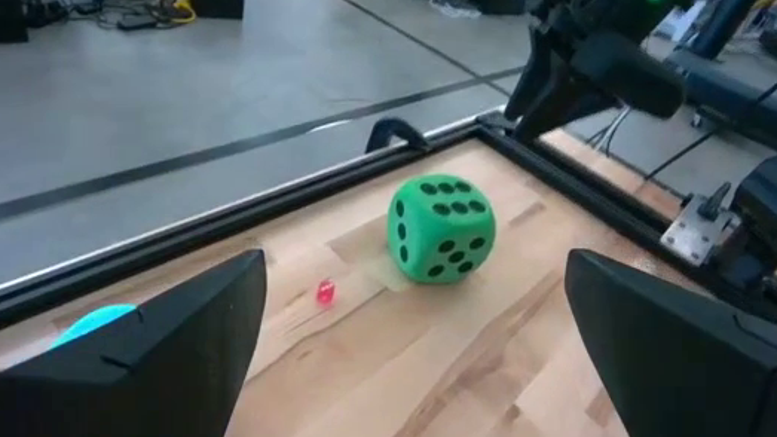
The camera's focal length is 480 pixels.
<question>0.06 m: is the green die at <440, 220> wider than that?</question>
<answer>yes</answer>
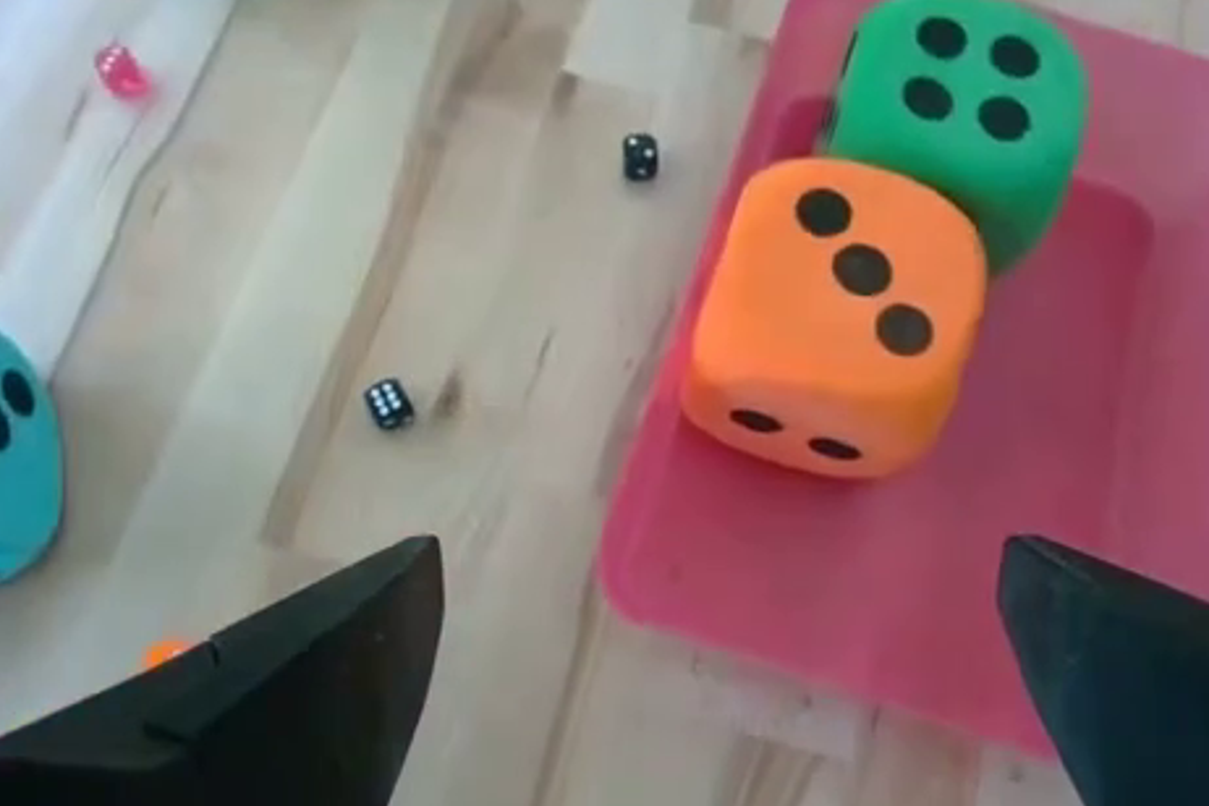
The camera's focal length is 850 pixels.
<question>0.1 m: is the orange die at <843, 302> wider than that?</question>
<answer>no</answer>
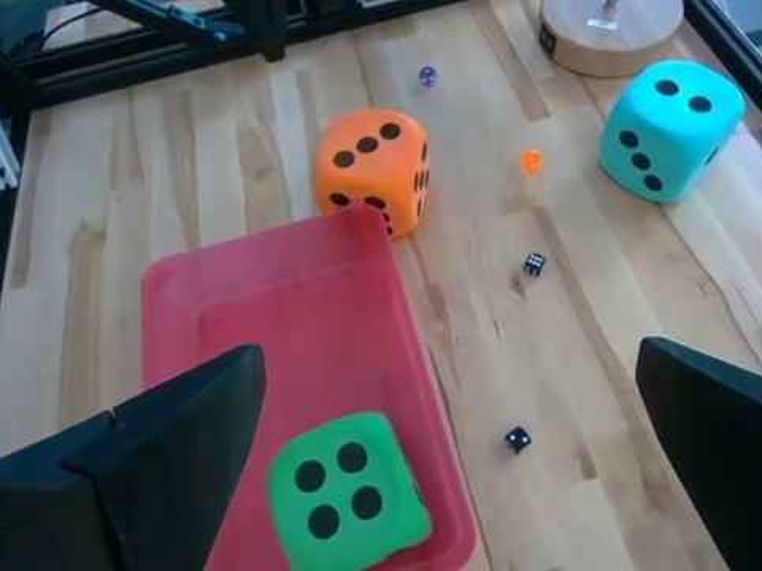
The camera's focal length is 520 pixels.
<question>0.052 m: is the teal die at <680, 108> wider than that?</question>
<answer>yes</answer>
